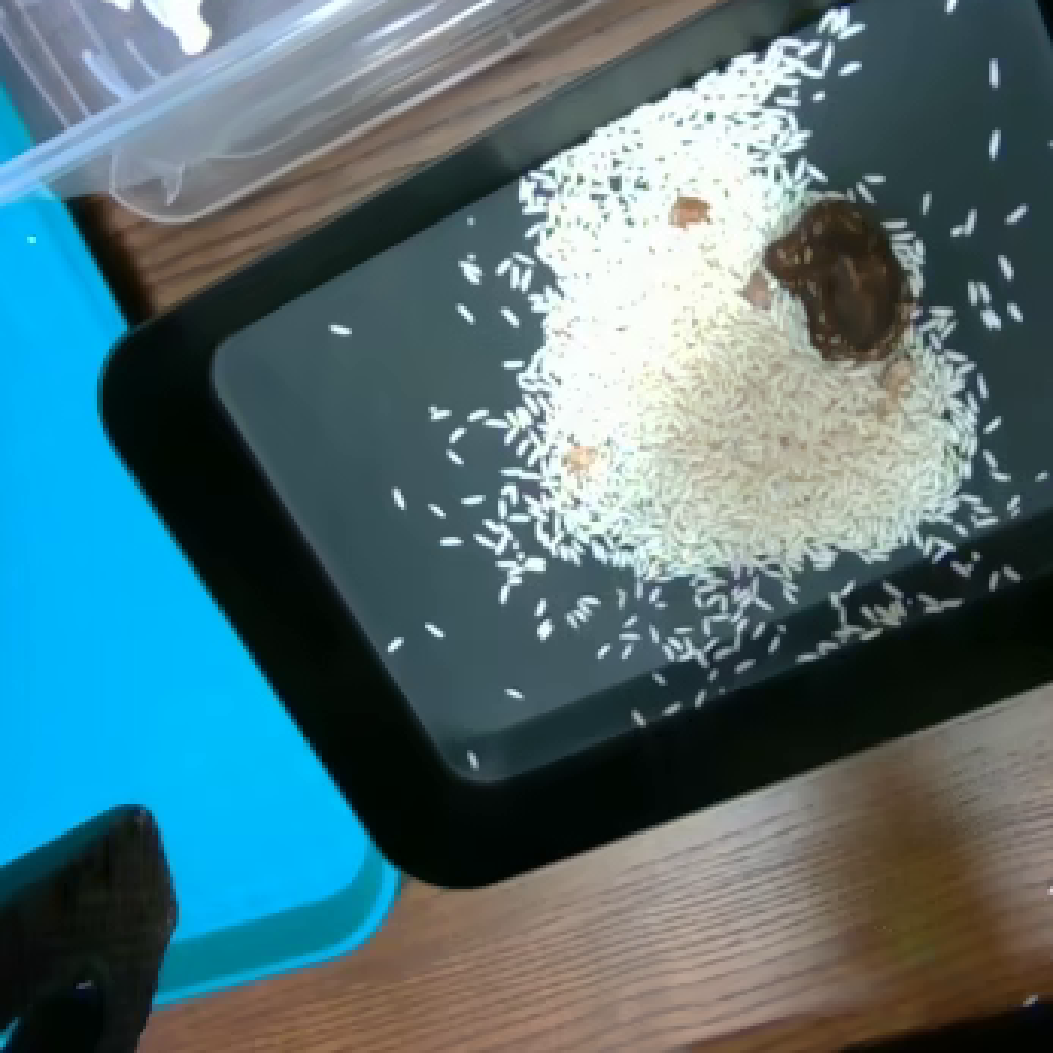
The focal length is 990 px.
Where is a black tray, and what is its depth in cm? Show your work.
Pixel: (262, 411)
Edges: (585, 82), (836, 752)
Size in the image = sqrt((836 - 585)^2 + (752 - 82)^2) = 715 px
Real size ≈ 19.7 cm
Depth = focal length * real size / size in the image = 990 * 19.7 / 715 = 27.3 cm
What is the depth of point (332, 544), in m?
0.305
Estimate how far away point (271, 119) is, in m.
0.261
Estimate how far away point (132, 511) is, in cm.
30.7
